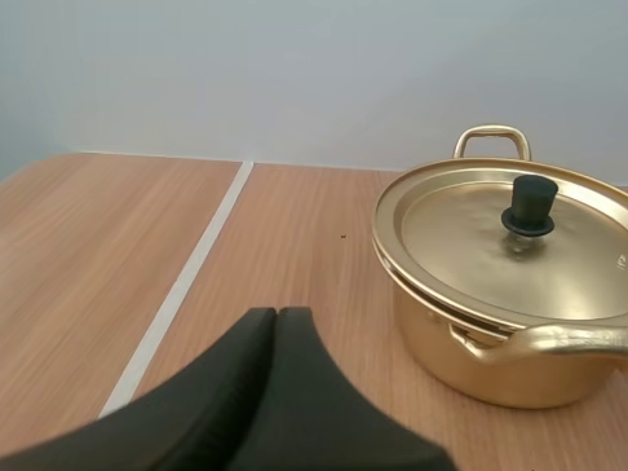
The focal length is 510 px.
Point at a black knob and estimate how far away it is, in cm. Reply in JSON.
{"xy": [531, 203], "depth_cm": 26.5}
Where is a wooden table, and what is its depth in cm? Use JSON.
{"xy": [48, 287], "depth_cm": 35.2}
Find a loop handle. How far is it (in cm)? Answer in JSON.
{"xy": [557, 343], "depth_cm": 19.1}
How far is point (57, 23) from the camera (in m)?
0.461
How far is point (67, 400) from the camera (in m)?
0.270
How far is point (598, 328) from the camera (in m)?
0.192
